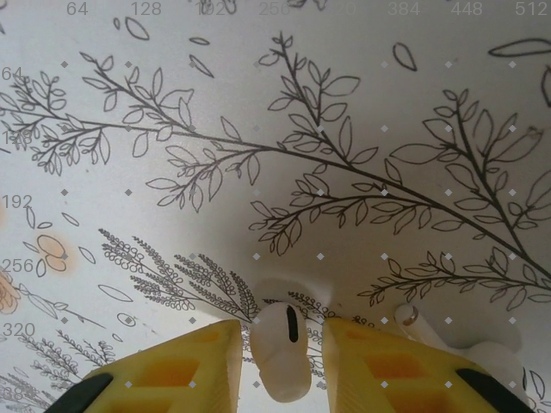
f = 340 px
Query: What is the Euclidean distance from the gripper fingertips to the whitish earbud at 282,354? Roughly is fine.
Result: Close to 8 millimeters.
